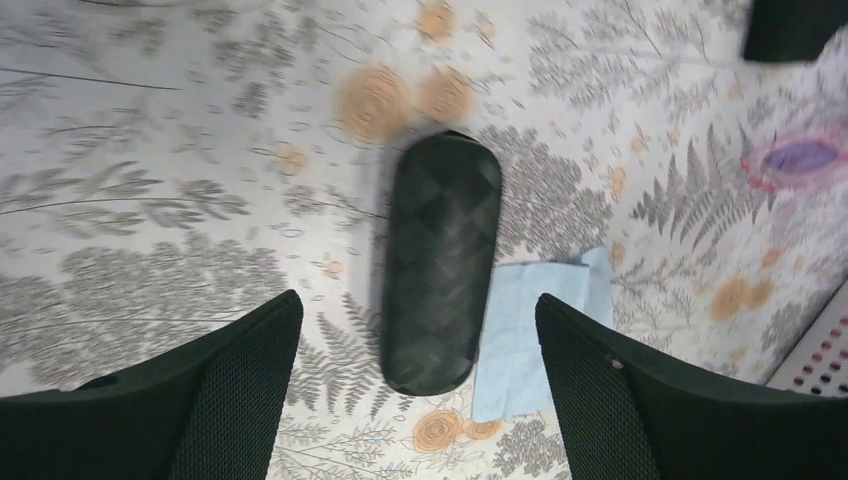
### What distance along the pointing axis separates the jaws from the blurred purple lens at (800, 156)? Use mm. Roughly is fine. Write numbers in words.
one hundred seventy-one millimetres

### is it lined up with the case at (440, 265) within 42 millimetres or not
no

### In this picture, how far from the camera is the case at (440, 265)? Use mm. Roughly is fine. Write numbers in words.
two hundred thirty millimetres

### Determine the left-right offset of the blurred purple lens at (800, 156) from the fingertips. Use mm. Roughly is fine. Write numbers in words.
right by two hundred seventy-nine millimetres

